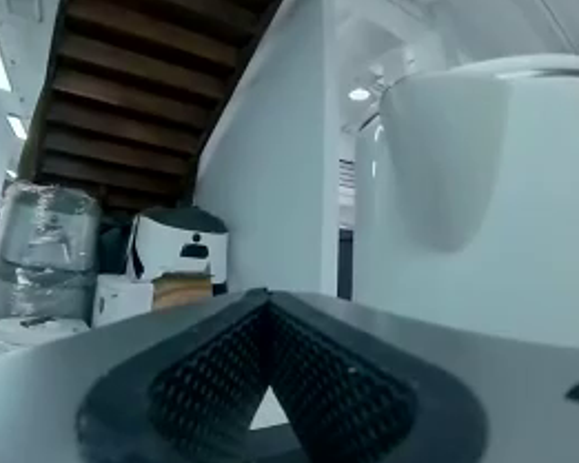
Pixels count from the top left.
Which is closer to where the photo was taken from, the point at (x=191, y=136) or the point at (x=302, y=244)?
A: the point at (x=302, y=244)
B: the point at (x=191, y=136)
A
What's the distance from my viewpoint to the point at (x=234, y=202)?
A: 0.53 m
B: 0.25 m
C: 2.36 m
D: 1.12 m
C
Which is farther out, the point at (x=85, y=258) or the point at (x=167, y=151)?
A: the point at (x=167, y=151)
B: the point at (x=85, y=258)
A
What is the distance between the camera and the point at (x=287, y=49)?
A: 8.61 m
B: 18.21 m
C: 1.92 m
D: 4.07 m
C
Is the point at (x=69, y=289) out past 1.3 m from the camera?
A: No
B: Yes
B
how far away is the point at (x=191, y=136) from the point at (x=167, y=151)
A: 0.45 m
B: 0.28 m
B
